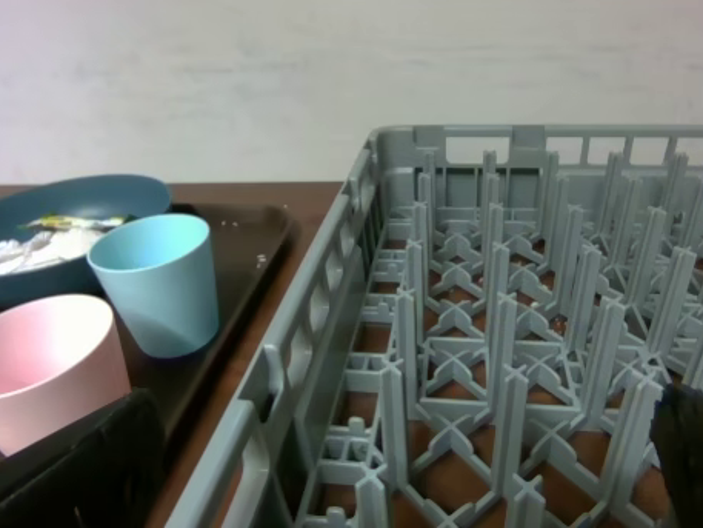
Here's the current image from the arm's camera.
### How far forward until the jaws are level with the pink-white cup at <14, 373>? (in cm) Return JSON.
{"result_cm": 14.2}

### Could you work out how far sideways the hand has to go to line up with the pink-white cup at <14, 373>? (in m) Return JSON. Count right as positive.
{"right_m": -0.209}

